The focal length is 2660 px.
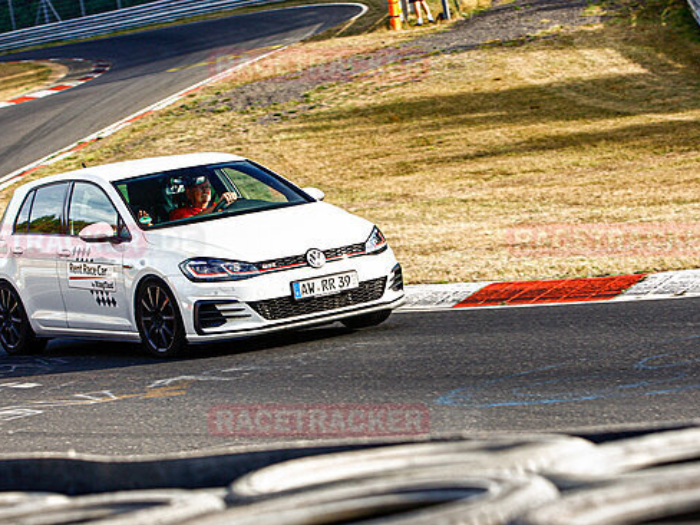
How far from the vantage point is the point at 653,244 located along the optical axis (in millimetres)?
27329

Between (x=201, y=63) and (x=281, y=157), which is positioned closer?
(x=281, y=157)

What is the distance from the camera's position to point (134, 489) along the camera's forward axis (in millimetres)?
8988

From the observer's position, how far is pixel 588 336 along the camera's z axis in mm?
19123

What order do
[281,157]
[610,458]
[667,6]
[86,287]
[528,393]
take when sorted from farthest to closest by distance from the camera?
[667,6] > [281,157] > [86,287] > [528,393] > [610,458]

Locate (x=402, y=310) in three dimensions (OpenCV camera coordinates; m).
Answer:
(0.49, 0.45, 24.76)

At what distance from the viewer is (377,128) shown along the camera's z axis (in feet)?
172

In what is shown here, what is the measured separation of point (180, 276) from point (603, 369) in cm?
568

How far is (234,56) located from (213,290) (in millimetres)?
56765

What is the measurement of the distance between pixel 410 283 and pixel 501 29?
134 ft

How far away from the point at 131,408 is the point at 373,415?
2.90 metres

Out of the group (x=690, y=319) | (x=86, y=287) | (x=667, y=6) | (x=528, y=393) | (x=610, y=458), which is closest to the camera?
(x=610, y=458)

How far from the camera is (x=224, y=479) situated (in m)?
8.83

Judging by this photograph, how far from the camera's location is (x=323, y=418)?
15.8 m

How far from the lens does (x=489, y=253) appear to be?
2959 centimetres

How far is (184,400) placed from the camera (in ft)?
59.1

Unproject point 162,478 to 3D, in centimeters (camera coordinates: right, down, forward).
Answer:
(-63, 72, 890)

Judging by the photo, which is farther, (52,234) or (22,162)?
(22,162)

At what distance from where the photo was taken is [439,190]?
40506 millimetres

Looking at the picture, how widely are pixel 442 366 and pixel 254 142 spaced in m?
35.5

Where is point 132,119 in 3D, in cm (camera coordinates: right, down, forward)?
(-509, -334, 6221)

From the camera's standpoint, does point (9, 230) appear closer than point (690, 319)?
No

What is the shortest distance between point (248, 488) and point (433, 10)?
71964mm
